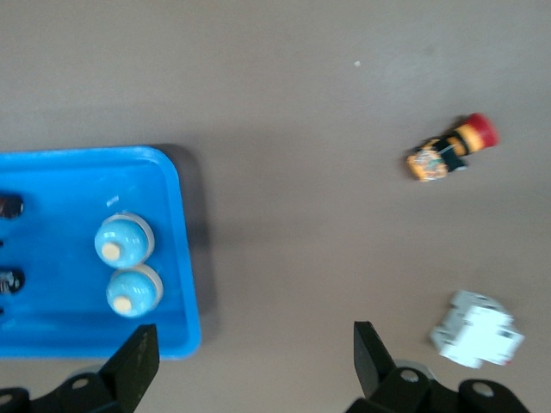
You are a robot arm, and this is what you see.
To center on the tray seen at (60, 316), the arm must translate left.
